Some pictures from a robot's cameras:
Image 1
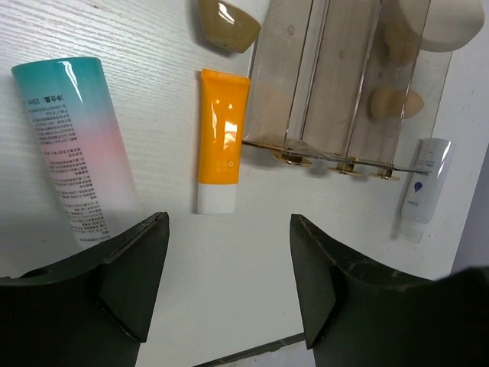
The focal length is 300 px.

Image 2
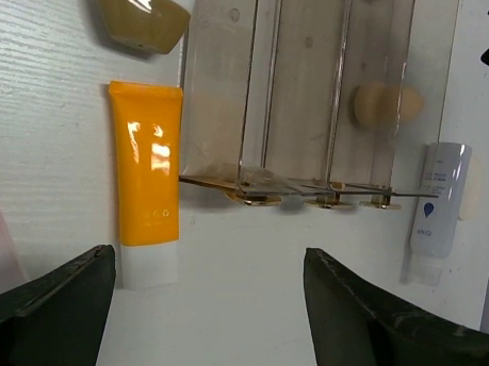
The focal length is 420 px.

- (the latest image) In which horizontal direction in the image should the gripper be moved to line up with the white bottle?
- Right.
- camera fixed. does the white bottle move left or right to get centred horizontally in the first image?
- Left.
